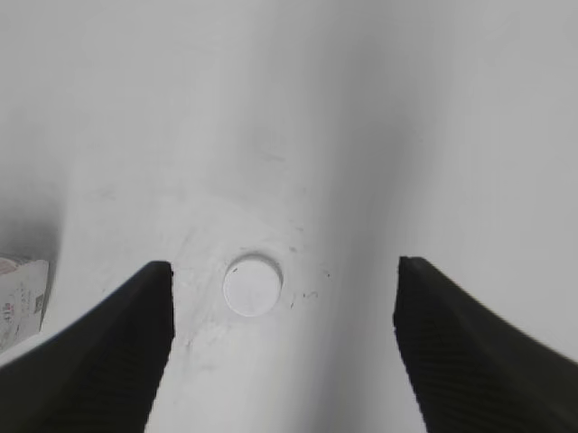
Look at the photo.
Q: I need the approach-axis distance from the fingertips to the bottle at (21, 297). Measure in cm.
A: 12.3cm ahead.
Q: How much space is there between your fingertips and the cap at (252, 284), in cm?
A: I'd put it at 18.6cm.
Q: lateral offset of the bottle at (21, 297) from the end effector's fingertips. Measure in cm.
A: Approximately 15.6cm to the left.
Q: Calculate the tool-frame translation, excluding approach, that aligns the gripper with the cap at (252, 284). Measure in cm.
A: It's 2.1cm to the left and 10.5cm down.
